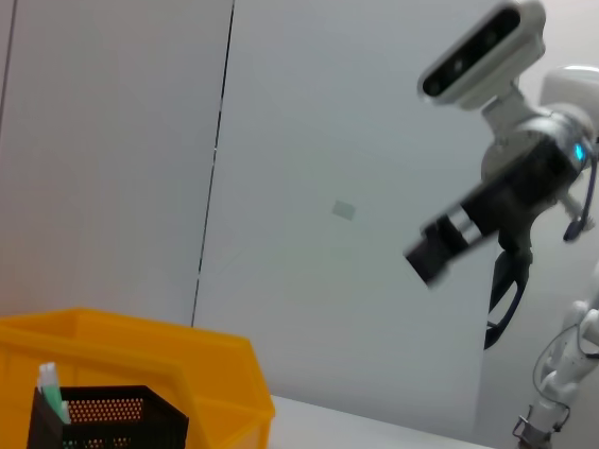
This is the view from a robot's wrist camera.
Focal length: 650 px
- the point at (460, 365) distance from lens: 0.854 metres
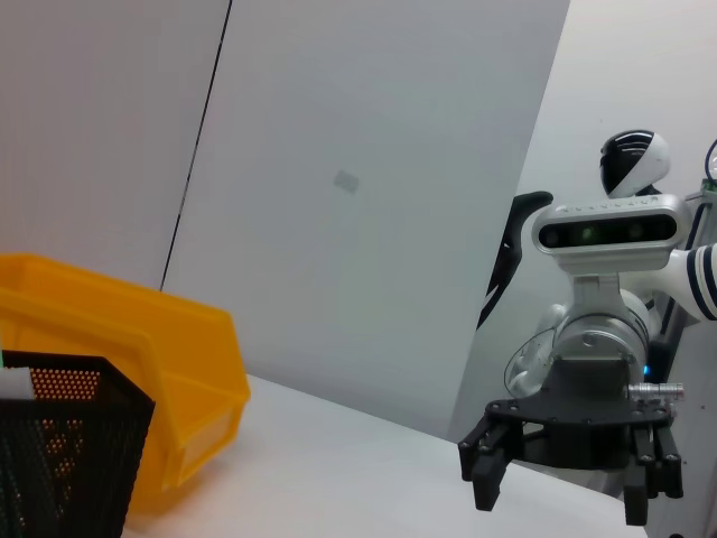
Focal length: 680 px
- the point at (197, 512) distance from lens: 0.471 metres
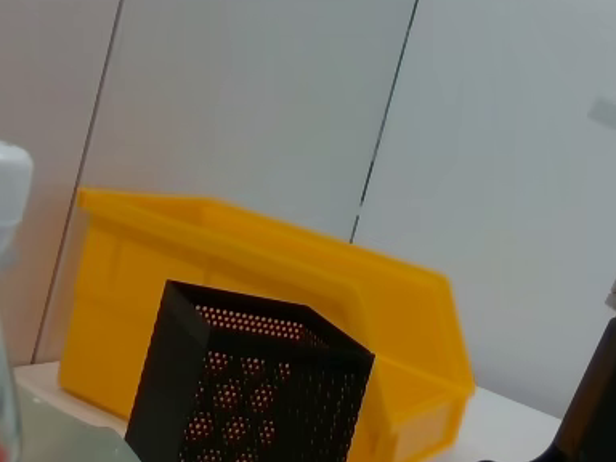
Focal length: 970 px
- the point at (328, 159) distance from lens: 0.889 metres
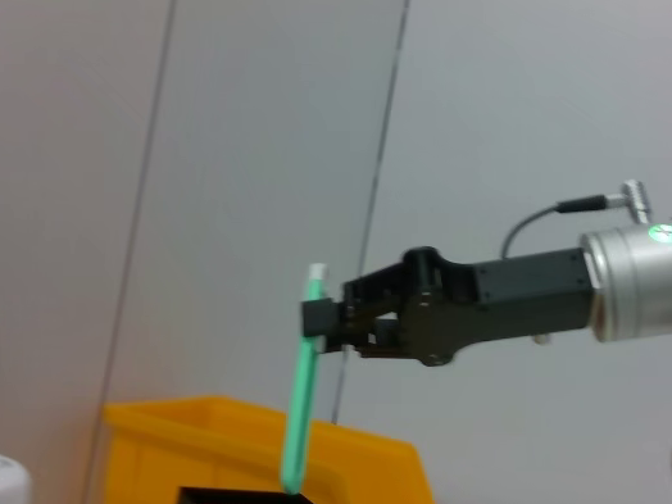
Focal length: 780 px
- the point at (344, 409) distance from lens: 0.944 metres
